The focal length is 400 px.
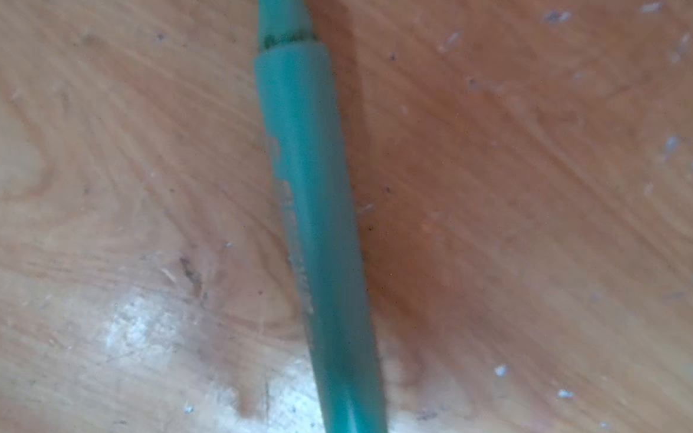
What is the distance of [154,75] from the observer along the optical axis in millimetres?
85

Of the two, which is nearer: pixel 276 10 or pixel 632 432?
pixel 276 10

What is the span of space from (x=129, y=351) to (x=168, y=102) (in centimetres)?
6.0

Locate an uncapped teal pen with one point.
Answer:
(314, 241)

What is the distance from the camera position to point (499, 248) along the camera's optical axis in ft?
0.318

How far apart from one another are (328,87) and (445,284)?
0.051m

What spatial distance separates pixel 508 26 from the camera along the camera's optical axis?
0.087m

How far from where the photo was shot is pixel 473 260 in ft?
0.319

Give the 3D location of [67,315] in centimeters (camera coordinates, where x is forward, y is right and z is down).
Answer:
(9.4, -7.2, 2.4)

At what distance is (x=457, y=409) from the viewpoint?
10.6 centimetres

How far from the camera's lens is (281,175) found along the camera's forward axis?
0.080 meters

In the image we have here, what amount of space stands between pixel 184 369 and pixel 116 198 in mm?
44

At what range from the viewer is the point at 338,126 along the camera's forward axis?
8.1 cm

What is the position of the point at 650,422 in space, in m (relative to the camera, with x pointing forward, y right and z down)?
(0.109, 0.080, 0.052)

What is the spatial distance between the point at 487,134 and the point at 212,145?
0.061m

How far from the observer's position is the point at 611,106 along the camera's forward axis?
9.2 cm

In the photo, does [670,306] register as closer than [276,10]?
No

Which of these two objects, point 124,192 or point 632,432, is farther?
point 632,432
